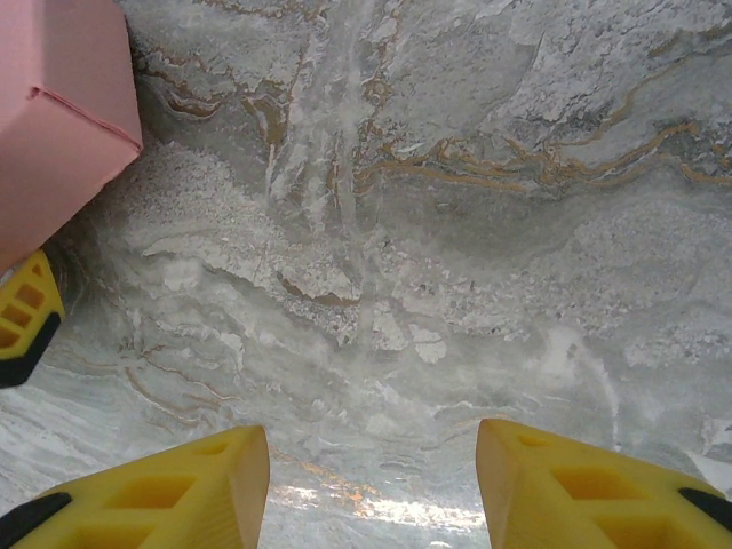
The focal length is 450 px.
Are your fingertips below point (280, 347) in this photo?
Yes.
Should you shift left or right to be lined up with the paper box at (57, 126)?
Left.
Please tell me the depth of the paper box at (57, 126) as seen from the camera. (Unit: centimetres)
16.4 cm.
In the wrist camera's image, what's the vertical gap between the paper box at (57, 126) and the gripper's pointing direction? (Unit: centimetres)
Up: 5.2 cm.
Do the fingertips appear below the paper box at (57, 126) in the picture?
Yes.
